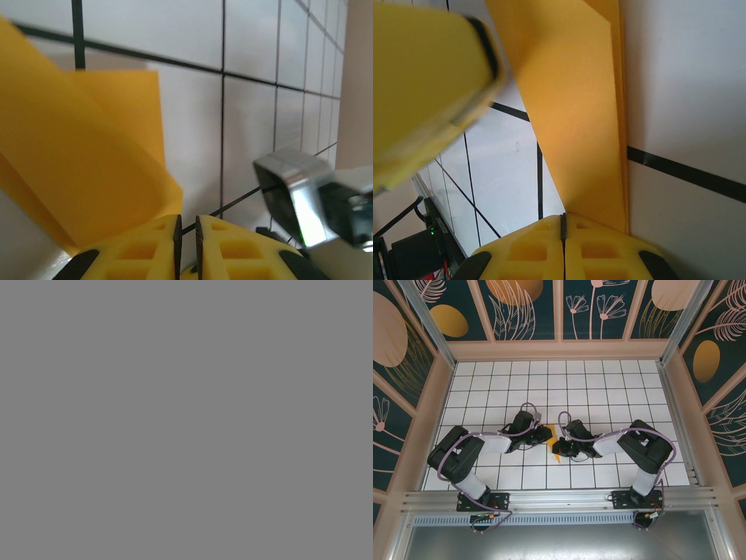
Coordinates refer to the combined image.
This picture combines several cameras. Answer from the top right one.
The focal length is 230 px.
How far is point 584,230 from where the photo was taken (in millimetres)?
75

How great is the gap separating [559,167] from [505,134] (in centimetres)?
5.3

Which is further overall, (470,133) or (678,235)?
(470,133)

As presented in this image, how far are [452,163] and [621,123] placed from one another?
0.710ft

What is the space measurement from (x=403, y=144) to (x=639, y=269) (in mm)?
58

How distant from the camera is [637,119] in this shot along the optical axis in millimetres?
63

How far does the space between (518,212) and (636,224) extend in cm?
8.3

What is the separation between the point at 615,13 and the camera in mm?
55

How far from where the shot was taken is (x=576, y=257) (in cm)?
6.1

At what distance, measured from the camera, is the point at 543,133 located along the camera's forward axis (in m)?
0.084

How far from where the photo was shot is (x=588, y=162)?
7.2 cm

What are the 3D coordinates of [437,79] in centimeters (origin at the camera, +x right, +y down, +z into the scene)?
(-2.3, -1.2, 4.4)

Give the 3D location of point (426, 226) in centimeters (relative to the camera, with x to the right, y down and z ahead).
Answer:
(-22.9, 14.5, 39.4)

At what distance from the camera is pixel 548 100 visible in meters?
0.075

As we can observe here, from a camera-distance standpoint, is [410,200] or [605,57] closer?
[605,57]

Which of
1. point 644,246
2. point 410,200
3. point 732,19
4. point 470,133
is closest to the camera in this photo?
point 732,19

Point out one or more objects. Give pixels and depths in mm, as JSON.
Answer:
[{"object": "folded paper", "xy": [570, 116], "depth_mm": 70}]

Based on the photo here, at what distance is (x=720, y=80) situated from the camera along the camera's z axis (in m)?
0.046
